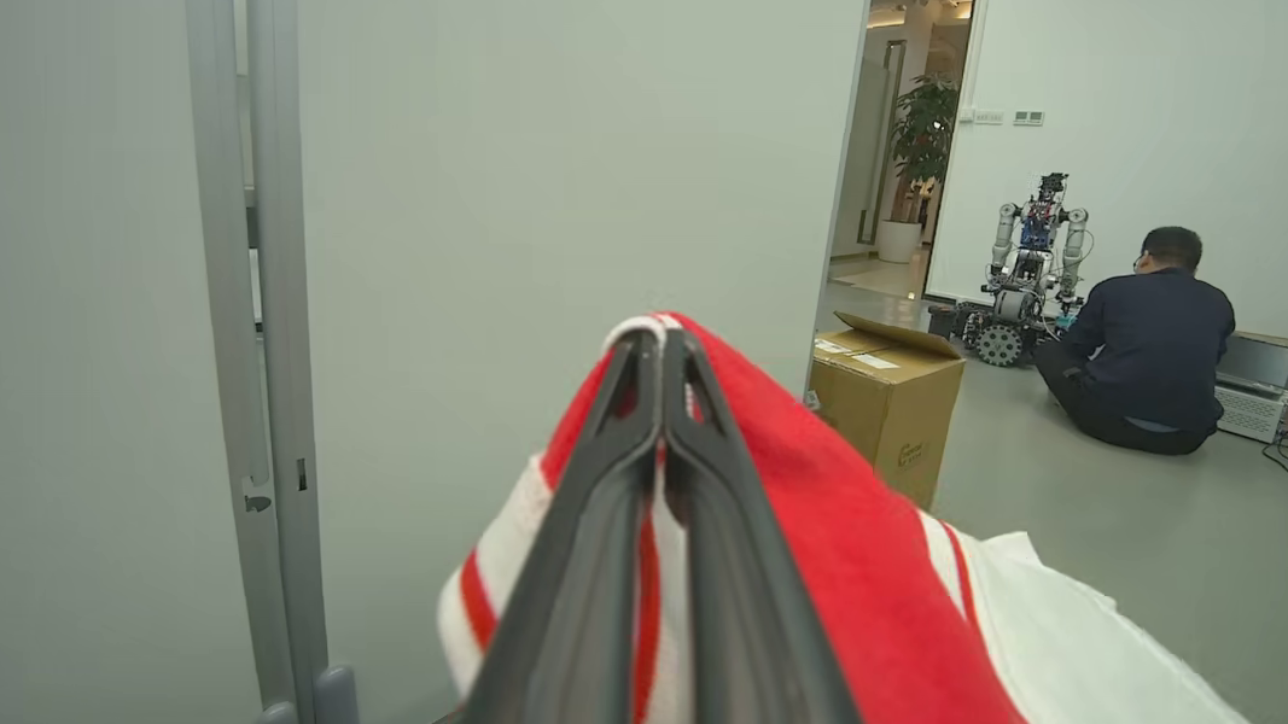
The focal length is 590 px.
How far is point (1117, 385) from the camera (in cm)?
166.0
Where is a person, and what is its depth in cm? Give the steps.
Location: (1148, 349)
Edges: (1081, 430), (1223, 292)
Apparent span = √((1223 − 1081)² + (430 − 292)²) = 198 px
Physical span ≈ 57.2 cm
Distance = focal length × physical span ÷ apparent span = 590 × 57.2 ÷ 198 = 170.4 cm
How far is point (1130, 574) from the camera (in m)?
1.103
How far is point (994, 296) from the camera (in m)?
2.417
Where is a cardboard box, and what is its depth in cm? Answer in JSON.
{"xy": [889, 402], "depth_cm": 104.3}
